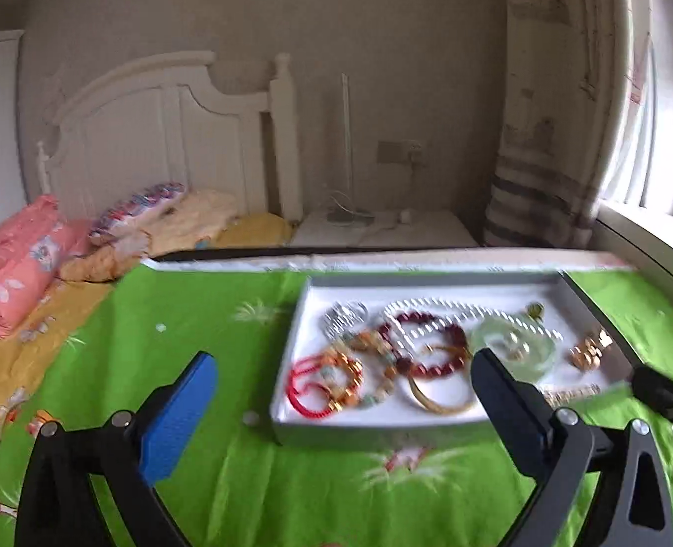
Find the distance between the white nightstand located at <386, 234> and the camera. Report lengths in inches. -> 32.8 in
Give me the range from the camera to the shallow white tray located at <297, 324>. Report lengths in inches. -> 9.4 in
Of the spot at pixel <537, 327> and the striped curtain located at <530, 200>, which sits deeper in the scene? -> the striped curtain located at <530, 200>
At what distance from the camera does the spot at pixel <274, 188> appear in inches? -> 40.2 in
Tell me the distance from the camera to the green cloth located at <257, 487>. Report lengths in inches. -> 5.7 in
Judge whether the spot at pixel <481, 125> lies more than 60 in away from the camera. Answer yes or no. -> no
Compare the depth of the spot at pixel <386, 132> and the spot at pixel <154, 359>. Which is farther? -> the spot at pixel <386, 132>
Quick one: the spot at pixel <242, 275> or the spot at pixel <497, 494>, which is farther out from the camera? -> the spot at pixel <242, 275>
